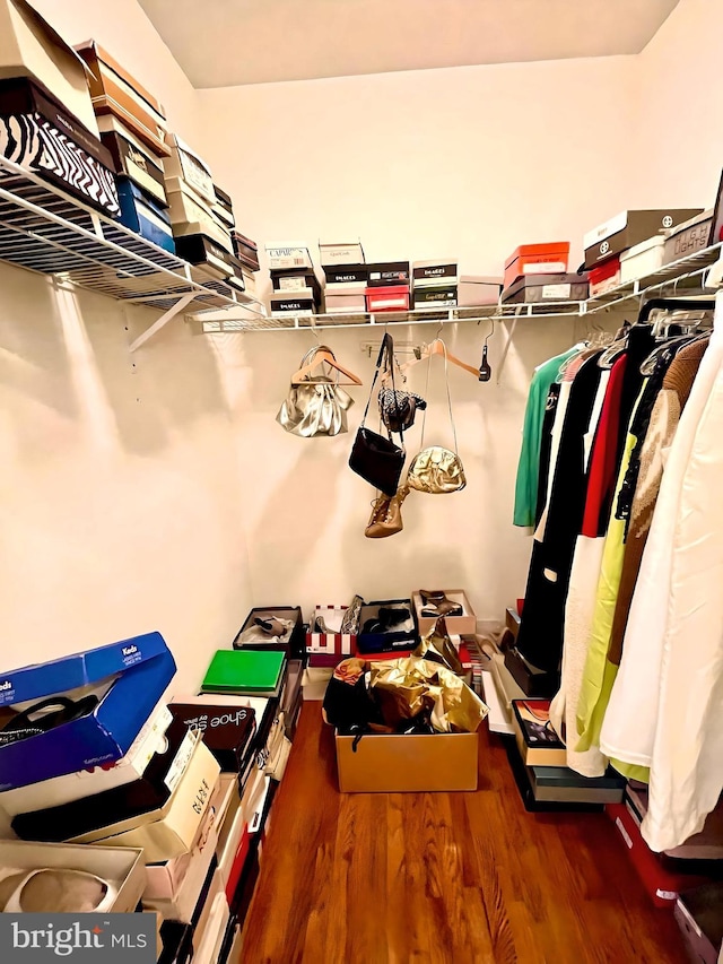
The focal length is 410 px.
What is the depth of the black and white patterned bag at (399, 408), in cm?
172.5
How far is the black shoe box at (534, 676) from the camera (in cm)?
171.5
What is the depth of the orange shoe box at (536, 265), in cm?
158.9
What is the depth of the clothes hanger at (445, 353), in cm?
173.2
